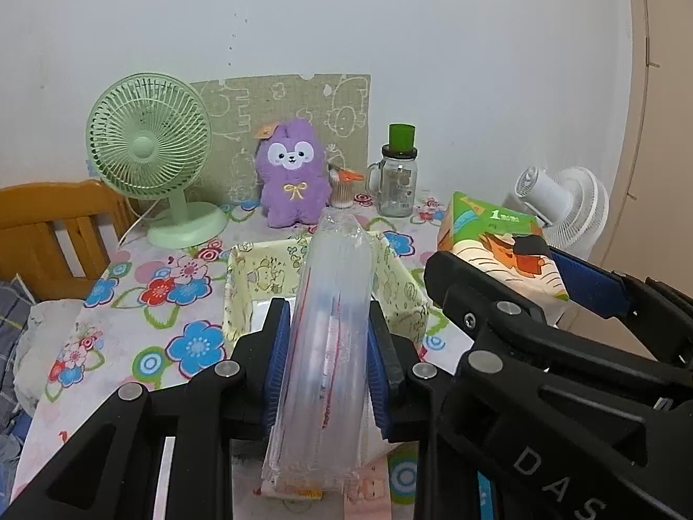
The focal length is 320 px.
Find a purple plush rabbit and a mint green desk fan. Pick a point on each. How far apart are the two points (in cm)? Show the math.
Purple plush rabbit: pixel (290, 178), depth ≈ 62.0 cm
Mint green desk fan: pixel (146, 152), depth ≈ 43.5 cm
Difference in the image plane ≈ 21.1 cm
Depth difference = 62.0 - 43.5 = 18.5 cm
Total distance = sqrt(difference in the image plane^2 + depth difference^2) = sqrt(21.1^2 + 18.5^2) = 28.1 cm
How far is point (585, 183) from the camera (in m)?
0.648
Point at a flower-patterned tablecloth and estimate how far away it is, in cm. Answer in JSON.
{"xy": [135, 330], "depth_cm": 38.3}
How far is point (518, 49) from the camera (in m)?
0.662
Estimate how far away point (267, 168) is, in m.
0.634
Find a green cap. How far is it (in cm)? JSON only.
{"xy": [402, 138], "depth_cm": 60.4}
